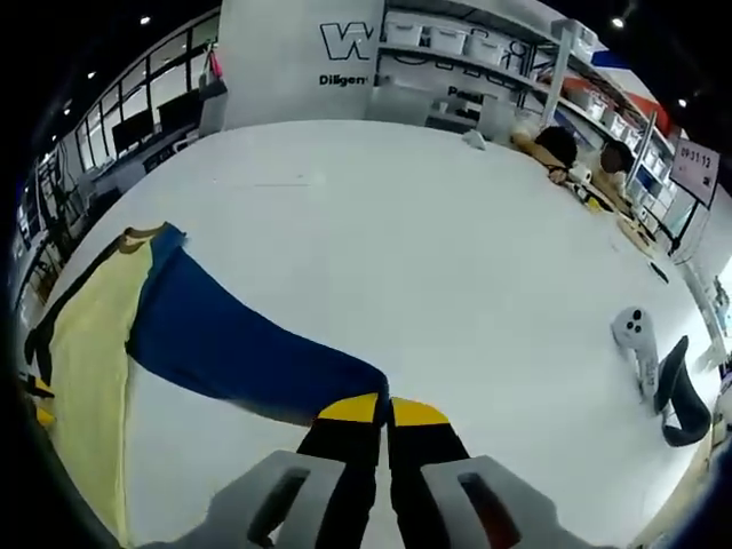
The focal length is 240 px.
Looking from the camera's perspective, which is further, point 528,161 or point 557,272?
point 528,161

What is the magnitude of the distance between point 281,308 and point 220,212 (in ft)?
0.742

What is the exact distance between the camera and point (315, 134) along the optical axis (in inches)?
23.19

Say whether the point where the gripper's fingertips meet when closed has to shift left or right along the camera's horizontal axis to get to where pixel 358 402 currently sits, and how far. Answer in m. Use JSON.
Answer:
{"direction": "left", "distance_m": 0.021}

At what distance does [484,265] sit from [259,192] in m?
0.348

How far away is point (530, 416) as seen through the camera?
0.149 m

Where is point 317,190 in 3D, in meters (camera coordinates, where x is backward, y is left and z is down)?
(-0.341, 0.097, -0.148)

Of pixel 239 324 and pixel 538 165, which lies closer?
pixel 239 324

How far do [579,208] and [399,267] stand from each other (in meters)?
0.614

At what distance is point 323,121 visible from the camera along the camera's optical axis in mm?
744

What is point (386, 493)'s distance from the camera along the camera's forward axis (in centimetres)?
11.3

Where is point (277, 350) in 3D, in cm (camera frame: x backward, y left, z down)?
(-15.7, 7.4, 4.6)

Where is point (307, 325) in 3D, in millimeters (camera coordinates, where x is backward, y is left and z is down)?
(-192, 61, 32)

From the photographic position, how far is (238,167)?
0.412m

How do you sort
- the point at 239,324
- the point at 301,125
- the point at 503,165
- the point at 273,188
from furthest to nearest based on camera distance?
the point at 301,125, the point at 503,165, the point at 273,188, the point at 239,324

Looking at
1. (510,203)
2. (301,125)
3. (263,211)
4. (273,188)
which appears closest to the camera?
(263,211)

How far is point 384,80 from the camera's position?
1.457 m

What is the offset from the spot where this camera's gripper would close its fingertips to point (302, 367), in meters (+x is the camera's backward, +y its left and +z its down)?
(-0.024, 0.064, 0.000)

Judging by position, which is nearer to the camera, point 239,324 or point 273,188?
point 239,324

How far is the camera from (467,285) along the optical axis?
0.782 feet

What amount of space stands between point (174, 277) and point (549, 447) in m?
0.411

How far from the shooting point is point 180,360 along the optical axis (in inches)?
5.53

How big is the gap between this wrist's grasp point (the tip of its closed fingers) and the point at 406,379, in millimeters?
45

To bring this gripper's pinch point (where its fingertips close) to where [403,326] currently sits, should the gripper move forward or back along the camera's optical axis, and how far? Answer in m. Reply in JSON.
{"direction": "forward", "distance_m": 0.073}

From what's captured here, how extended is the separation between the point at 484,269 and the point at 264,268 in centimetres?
23.9

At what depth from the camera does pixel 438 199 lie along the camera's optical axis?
35.4 centimetres

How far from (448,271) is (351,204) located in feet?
0.545
